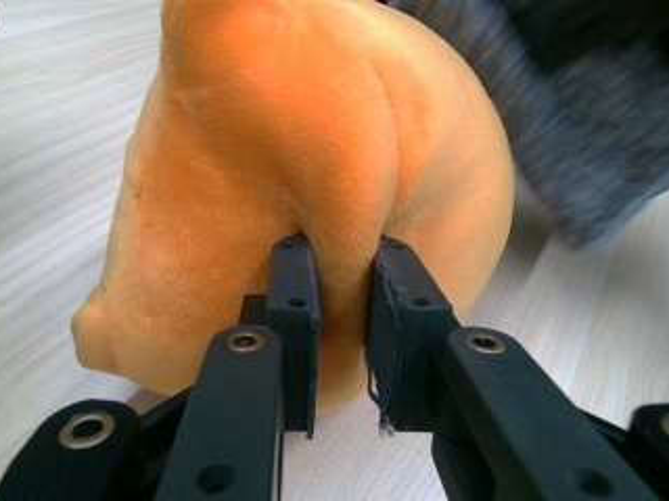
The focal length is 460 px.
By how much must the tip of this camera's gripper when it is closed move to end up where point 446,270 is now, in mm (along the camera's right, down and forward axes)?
(29, -2, 12)

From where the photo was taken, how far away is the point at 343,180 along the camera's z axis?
0.092 meters

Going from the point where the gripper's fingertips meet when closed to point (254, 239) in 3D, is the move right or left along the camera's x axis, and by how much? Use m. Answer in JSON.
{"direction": "left", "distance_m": 0.019}

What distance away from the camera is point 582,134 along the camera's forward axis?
194 millimetres

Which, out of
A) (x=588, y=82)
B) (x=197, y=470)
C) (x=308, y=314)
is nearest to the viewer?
(x=197, y=470)

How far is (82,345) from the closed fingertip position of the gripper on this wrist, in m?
0.070

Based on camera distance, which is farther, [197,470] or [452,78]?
[452,78]

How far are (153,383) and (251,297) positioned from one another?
4.4cm

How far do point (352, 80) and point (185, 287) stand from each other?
5.9 cm

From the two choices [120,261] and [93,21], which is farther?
[93,21]

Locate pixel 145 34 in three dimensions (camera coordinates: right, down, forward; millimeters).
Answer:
(-136, -155, 314)

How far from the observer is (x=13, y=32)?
277 millimetres

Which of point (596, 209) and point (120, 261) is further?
point (596, 209)

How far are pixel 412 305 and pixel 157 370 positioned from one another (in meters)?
0.069

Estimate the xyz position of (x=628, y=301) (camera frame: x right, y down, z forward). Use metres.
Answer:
(0.151, 0.026, 0.245)

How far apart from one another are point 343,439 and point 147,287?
0.302ft

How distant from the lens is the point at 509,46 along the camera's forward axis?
0.187 m

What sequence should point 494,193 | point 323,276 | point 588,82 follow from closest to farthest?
point 323,276 < point 494,193 < point 588,82

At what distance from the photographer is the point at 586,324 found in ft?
0.744

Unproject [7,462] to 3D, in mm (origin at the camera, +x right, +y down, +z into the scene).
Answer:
(-98, 64, 128)

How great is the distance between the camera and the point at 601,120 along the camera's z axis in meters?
0.189

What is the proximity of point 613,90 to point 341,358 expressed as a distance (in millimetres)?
158

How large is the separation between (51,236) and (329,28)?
15.4 centimetres

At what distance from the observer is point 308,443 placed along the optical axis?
0.155 metres

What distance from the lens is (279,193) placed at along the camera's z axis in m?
0.098

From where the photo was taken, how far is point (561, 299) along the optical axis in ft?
0.768

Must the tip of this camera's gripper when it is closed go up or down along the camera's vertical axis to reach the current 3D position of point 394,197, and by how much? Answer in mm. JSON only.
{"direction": "up", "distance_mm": 19}
